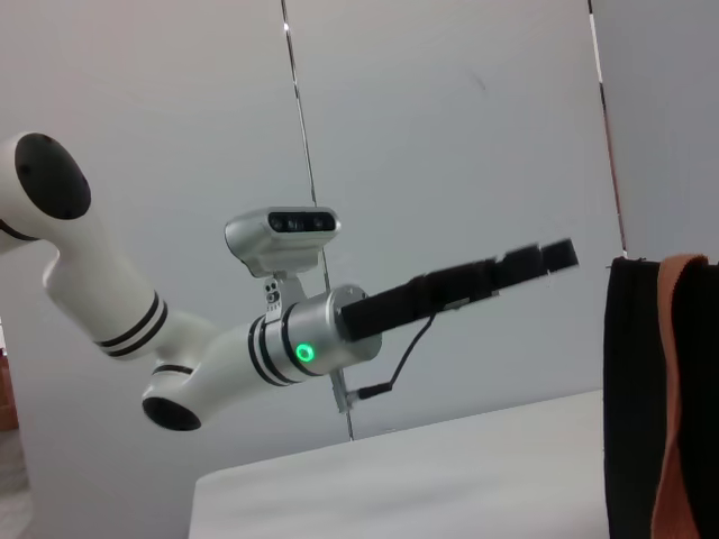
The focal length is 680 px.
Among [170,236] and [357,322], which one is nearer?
[357,322]

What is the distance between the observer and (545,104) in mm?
916

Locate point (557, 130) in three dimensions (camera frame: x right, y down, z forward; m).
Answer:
(0.256, -0.189, 0.920)

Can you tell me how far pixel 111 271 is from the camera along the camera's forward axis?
50.8 centimetres

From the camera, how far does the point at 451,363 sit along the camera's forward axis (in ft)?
2.993

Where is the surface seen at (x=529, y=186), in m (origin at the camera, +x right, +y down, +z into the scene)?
(0.219, -0.113, 0.918)

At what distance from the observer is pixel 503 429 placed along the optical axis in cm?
83.8

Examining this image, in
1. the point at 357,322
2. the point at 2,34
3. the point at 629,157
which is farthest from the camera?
the point at 629,157

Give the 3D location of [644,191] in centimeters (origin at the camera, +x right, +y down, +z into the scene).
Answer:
(36.3, -10.4, 89.8)

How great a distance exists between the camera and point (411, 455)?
79.4 centimetres

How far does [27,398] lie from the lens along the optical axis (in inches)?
32.51

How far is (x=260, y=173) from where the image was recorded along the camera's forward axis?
0.856 m

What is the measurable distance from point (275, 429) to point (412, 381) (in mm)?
189

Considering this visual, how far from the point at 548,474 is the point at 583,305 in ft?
1.040

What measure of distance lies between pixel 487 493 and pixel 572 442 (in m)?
0.153

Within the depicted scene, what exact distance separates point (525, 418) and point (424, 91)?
44.1cm

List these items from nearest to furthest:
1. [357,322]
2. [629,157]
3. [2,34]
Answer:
[357,322] → [2,34] → [629,157]

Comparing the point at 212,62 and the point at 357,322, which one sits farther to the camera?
the point at 212,62

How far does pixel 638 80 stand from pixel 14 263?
80.2 cm

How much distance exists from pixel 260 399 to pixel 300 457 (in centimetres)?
9.0

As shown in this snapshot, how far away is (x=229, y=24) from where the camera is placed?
84.5 cm

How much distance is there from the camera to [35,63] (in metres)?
0.809

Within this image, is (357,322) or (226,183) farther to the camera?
(226,183)
